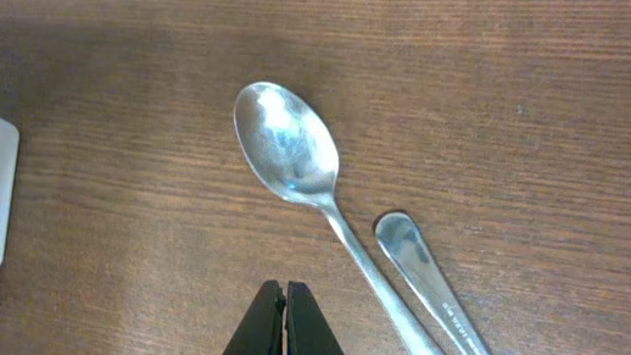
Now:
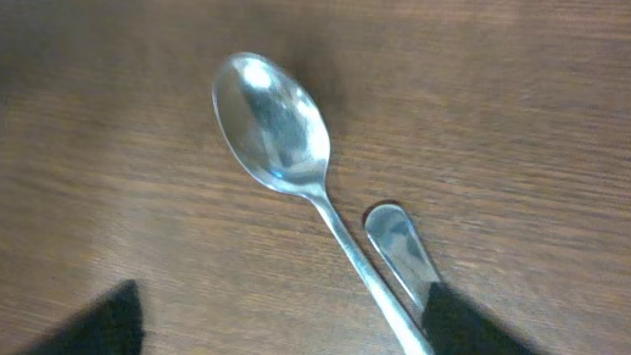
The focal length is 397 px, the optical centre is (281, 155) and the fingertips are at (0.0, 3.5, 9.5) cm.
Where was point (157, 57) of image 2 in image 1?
[184, 84]
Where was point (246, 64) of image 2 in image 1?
[264, 91]
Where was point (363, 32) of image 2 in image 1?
[369, 57]
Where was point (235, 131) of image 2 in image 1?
[254, 148]
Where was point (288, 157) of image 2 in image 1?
[300, 171]
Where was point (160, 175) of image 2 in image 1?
[187, 189]
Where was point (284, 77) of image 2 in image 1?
[297, 100]
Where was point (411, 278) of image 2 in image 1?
[419, 281]
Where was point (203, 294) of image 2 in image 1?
[230, 297]
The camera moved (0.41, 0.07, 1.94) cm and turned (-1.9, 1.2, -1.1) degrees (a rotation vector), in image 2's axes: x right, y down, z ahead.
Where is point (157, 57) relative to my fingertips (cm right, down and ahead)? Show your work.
Match in image 1: (184, 84)
Lens distortion: small
Corrected for the turn = (184, 84) rotated by (1.9, -1.2, 1.1) degrees = (176, 68)
Shift in x = 176 − 157 = 19 px
Pixels from centre = 176 − 281 = -105 px
Depth = (focal length × move right − pixels from centre × move ahead) ÷ shift = (397 × 0.41 − (-105) × 1.94) ÷ 19 = (162.77 − (-203.7)) ÷ 19 = 366.47 ÷ 19 = 19.3 cm
Right of the camera = (x − centre x) × depth ÷ focal length = (157 − 281) × 19.3 ÷ 397 = -6.0 cm
Down from the camera = (y − centre y) × depth ÷ focal length = (57 − 155) × 19.3 ÷ 397 = -4.8 cm
Offset = (right, down, depth) − fingertips = (-6.0, -4.8, 19.3) − (0.0, 3.5, 9.5) = (-6.0, -8.3, 9.8) cm
Between the fingers? no
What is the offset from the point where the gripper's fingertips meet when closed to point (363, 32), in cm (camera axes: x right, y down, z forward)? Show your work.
Match in image 1: (369, 57)
Lens distortion: small
Corrected for the turn = (369, 57) rotated by (1.9, -1.2, 1.1) degrees = (363, 45)
Shift in y = 45 − 32 = 13 px
Pixels from centre = 45 − 155 = -110 px
Depth = (focal length × move down − pixels from centre × move ahead) ÷ shift = (397 × 0.07 − (-110) × 1.94) ÷ 13 = (27.79 − (-213.4)) ÷ 13 = 241.19 ÷ 13 = 18.6 cm
Right of the camera = (x − centre x) × depth ÷ focal length = (363 − 281) × 18.6 ÷ 397 = 3.8 cm
Down from the camera = (y − centre y) × depth ÷ focal length = (32 − 155) × 18.6 ÷ 397 = -5.8 cm
Offset = (right, down, depth) − fingertips = (3.8, -5.8, 18.6) − (0.0, 3.5, 9.5) = (3.8, -9.3, 9.1) cm
Between the fingers? no
